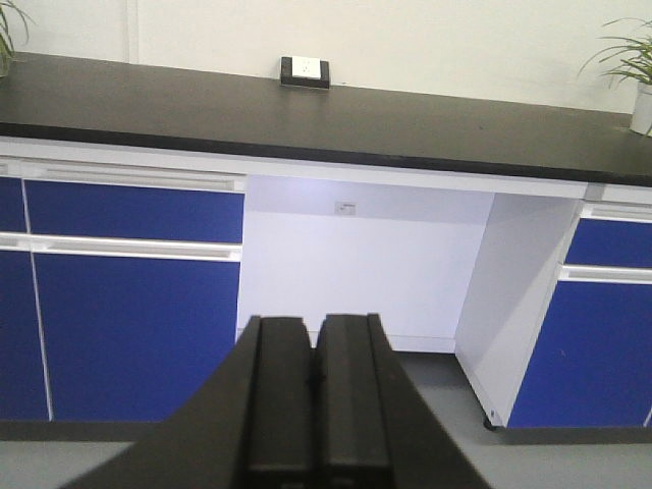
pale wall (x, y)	<458, 41>
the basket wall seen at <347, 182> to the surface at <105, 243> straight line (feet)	can't see any basket wall
